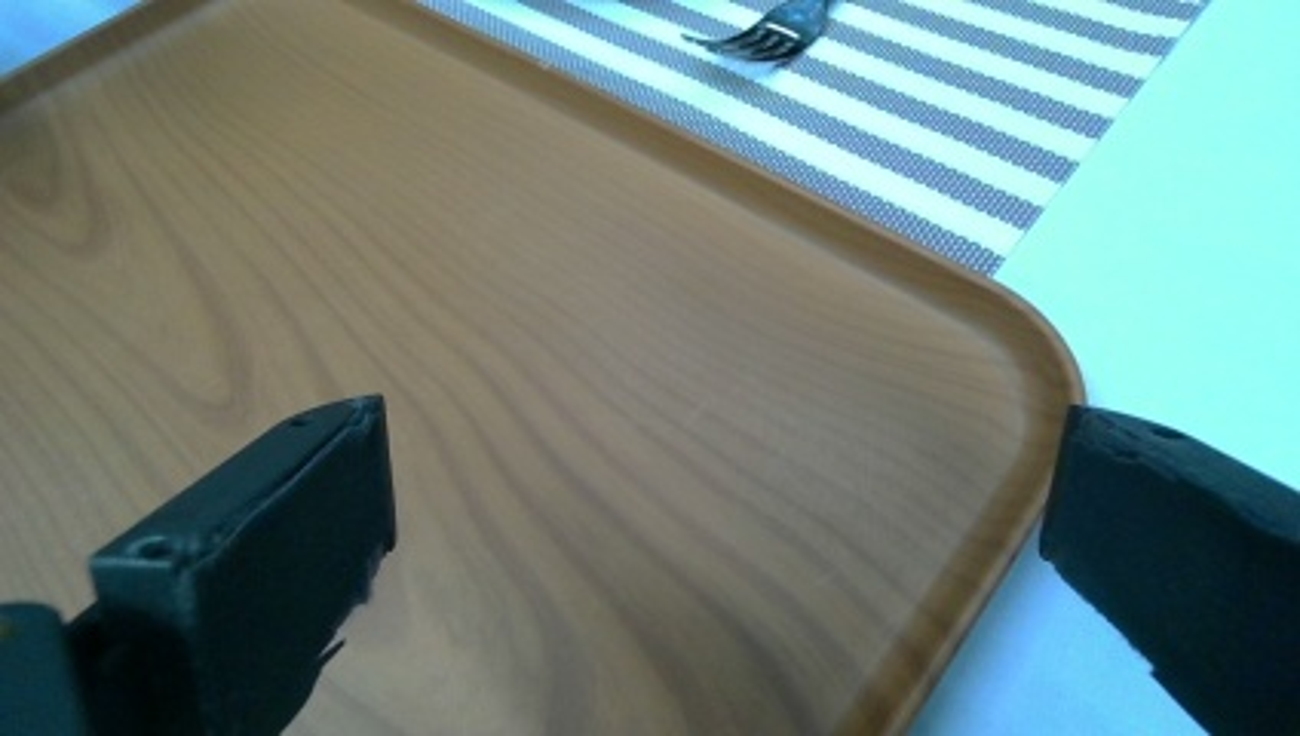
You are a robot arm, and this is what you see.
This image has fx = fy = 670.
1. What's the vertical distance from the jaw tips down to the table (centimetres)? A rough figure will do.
I'd estimate 4 centimetres.
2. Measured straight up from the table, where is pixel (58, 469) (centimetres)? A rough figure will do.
It's 0 centimetres up.
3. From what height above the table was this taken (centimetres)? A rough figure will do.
It's 14 centimetres up.
